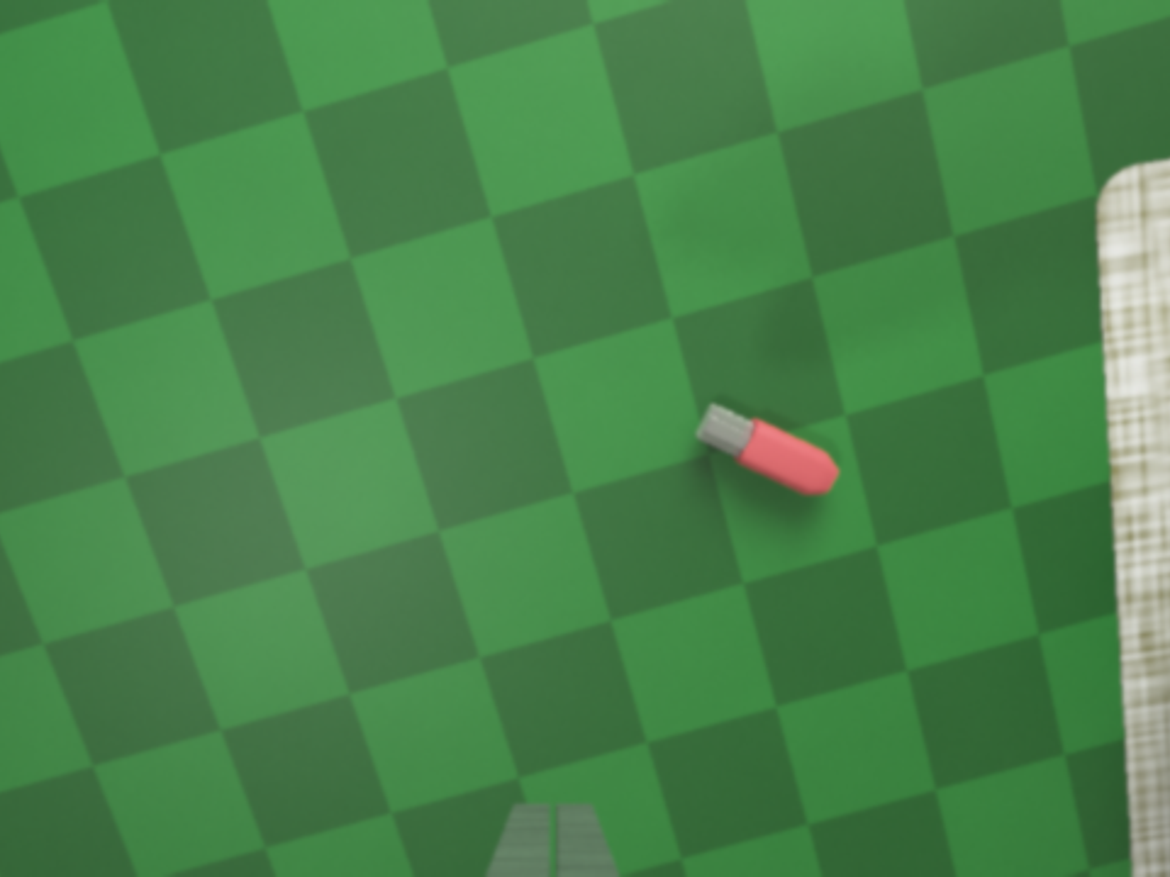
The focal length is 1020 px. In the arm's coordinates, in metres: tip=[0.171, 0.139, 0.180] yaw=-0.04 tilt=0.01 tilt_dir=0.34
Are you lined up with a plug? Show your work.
Plug: at (769, 451)
Going straight down, the gripper lands at: (548, 515)
Error right in the image ~ 0.070 m
Error up in the image ~ 0.025 m
Image right, in the arm's axes = (cos(yaw), sin(yaw)) = (cos(-0.04), sin(-0.04)) = (0.999, -0.040)
Image up, in the arm's axes = (-sin(yaw), cos(yaw)) = (0.040, 0.999)
Move = error right * image right + error up * image up = 0.070 * (0.999, -0.040) + 0.025 * (0.040, 0.999) = (0.071, 0.022) m
Target = tip + move = (0.171, 0.139) + (0.071, 0.022) = (0.242, 0.161) m
Length of the move = sqrt(0.071**2 + 0.022**2) = 0.074 m
Lined up (within 0.02 m)? 0.074 >= 0.02, so no
